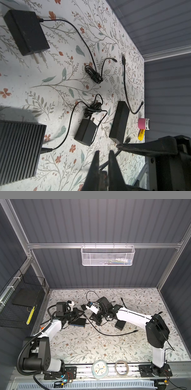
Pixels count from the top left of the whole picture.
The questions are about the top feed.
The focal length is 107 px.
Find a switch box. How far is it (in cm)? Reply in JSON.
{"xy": [0, 149], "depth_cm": 12.2}
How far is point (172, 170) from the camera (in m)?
0.143
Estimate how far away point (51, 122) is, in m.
0.200
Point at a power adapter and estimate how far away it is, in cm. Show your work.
Position in the image: (26, 31)
Edges: (13, 37), (39, 24)
Apparent size = sqrt((39 - 13)**2 + (37 - 24)**2) = 29 px
Actual size ~ 4.1 cm
Depth = focal length * actual size / apparent size = 107 * 4.1 / 29 = 15.1 cm
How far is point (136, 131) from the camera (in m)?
0.605
